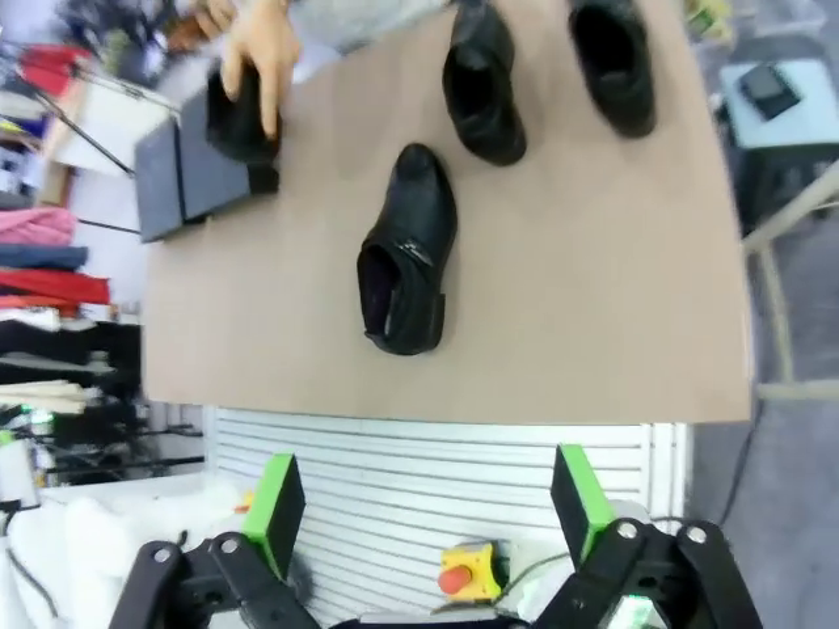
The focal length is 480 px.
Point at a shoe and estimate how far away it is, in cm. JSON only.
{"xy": [481, 53], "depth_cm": 47.3}
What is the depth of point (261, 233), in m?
0.798
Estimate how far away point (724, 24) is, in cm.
93.8
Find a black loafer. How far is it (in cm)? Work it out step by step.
Location: (403, 256)
Opposite edges: (364, 243), (448, 255)
Span in the image = √((448 - 364)² + (255 - 243)²) = 85 px
Real span ≈ 10.1 cm
Depth = focal length · real span / span in the image = 480 · 10.1 / 85 = 57.0 cm
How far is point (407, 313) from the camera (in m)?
0.515
